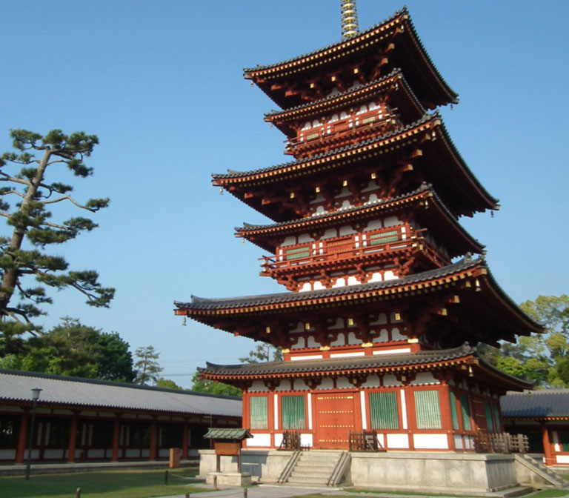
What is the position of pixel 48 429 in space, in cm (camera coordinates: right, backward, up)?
(-1564, -3472, -1196)

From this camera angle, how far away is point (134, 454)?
129 ft

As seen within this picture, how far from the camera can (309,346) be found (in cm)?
2609

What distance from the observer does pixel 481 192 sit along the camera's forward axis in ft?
104

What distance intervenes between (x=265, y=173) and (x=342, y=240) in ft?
18.6

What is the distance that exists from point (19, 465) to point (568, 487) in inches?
1151

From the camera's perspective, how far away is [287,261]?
28078mm

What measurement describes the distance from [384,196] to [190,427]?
27659 millimetres

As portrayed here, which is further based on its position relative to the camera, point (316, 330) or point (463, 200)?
point (463, 200)

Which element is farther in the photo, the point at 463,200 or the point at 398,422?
the point at 463,200

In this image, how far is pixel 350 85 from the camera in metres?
31.4

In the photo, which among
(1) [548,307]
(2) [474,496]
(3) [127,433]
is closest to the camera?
(2) [474,496]

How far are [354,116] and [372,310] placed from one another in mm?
11951

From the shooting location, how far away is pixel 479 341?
3216 cm

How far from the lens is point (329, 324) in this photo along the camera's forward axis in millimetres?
25781

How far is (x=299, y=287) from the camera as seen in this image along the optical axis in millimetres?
27375

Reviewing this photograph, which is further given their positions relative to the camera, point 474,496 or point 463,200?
point 463,200

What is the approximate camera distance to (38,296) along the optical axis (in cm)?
4097

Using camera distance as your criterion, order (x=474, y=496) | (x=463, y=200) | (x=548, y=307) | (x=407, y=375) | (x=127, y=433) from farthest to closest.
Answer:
(x=548, y=307) → (x=127, y=433) → (x=463, y=200) → (x=407, y=375) → (x=474, y=496)

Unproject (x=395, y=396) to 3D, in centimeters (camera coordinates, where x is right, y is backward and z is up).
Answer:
(482, -2280, -643)

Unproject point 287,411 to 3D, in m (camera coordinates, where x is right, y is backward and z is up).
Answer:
(0.12, -25.03, -7.77)

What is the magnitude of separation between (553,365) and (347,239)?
199 ft

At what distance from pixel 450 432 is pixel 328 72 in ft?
68.8
